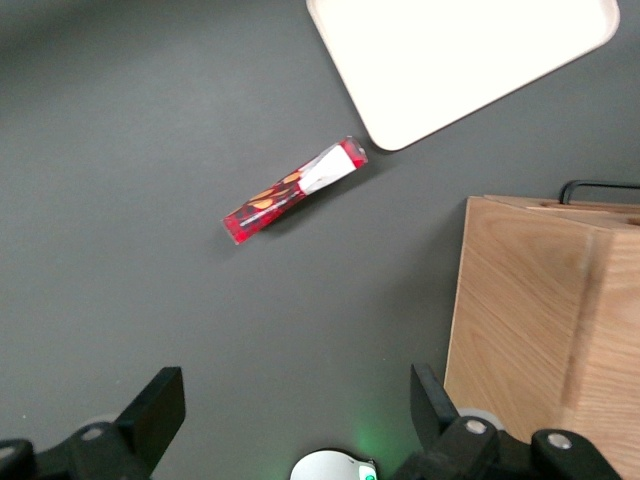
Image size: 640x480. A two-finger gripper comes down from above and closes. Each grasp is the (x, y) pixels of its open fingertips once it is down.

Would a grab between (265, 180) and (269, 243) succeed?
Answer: Yes

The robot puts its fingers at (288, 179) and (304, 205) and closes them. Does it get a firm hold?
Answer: Yes

